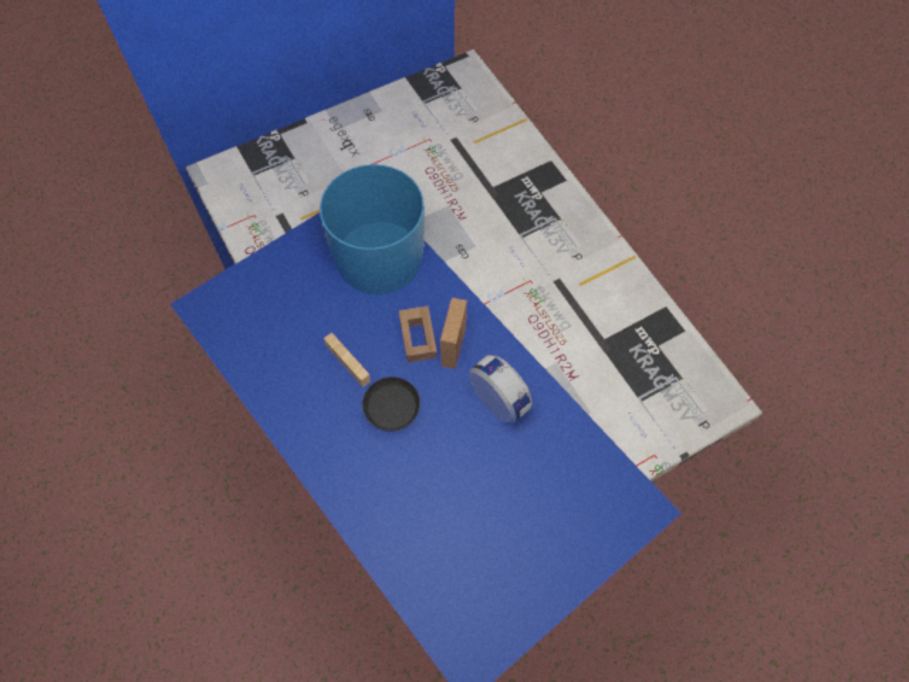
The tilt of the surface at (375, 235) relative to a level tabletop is 0°.
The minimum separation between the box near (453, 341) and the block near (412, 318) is 0.8 centimetres.
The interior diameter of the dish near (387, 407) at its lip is 7.2 centimetres.
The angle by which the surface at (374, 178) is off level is 89°.
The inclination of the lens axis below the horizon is 63°.
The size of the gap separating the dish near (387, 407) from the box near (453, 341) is 4.8 centimetres.
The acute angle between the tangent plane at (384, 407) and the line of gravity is 90°.
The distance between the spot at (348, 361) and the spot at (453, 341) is 14.6 centimetres.
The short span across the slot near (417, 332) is 2.0 centimetres.
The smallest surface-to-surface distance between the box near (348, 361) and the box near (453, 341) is 9.5 centimetres.
